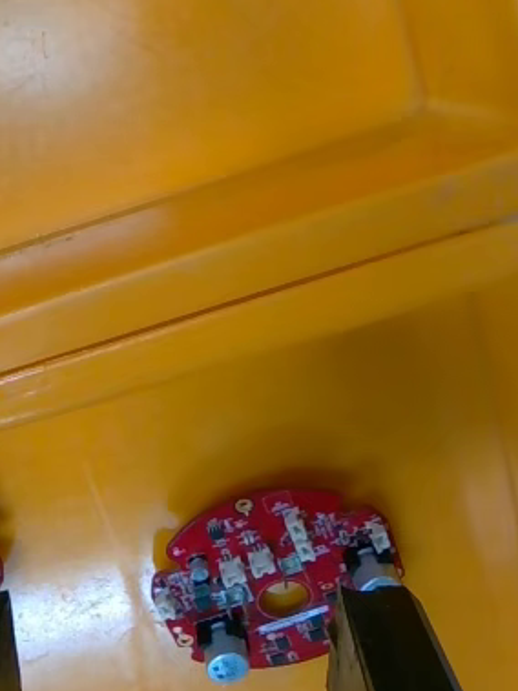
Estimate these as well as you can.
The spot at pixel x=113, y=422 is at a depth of 25.8 cm.
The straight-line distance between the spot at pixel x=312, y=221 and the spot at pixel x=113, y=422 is 12.2 cm.
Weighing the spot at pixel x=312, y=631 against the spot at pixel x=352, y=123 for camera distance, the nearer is the spot at pixel x=352, y=123.
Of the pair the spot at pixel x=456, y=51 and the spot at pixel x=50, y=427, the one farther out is the spot at pixel x=50, y=427.
